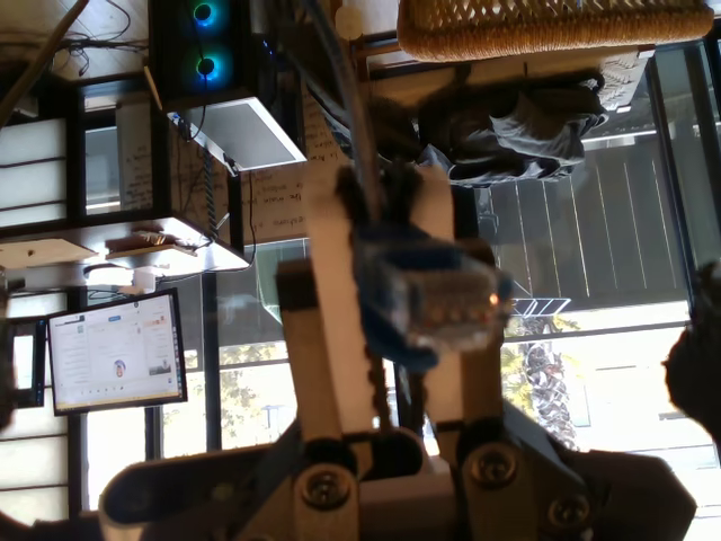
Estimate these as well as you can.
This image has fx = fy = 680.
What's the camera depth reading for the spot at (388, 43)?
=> That's 7.0 feet.
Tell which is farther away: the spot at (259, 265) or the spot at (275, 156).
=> The spot at (259, 265), by depth.
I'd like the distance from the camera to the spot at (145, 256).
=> I'd say 6.1 feet.
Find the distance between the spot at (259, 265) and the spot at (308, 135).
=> That's roughly 2.3 feet.
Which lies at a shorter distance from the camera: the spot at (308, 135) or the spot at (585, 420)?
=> The spot at (308, 135), it seems.
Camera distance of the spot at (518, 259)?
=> It's 9.8 feet away.
